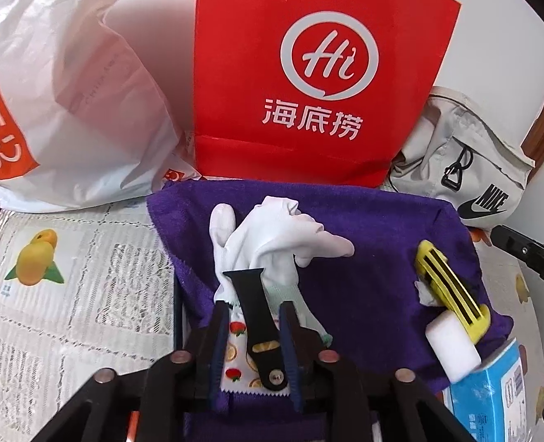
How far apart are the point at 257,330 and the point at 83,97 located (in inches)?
7.94

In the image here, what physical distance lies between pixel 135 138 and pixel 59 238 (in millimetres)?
127

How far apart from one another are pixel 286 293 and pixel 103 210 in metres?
0.199

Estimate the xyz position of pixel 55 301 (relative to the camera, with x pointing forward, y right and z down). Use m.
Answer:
(0.151, -0.185, 0.065)

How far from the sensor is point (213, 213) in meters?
0.210

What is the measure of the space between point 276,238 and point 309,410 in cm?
13.9

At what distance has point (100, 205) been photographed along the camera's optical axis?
22.2 cm

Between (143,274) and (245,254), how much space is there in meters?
0.089

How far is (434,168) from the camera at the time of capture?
0.281 metres

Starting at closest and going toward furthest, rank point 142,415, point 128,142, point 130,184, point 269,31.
1. point 142,415
2. point 269,31
3. point 128,142
4. point 130,184

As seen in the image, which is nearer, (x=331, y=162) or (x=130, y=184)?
(x=130, y=184)

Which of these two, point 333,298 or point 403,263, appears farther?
point 403,263

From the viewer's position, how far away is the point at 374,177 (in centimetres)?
28.5

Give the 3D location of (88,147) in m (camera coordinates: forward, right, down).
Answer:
(0.150, -0.137, -0.060)

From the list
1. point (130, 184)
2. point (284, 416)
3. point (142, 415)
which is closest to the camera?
point (142, 415)

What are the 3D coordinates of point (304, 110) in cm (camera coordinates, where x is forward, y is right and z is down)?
(21.9, 3.1, -10.2)

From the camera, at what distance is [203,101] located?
210mm

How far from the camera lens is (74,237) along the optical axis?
19.1 centimetres

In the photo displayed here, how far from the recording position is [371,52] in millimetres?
171

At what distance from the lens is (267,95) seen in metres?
0.206

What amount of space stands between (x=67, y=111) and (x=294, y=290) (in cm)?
21.3

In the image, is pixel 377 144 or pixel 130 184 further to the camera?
pixel 377 144

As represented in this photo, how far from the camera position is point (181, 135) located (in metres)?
0.252
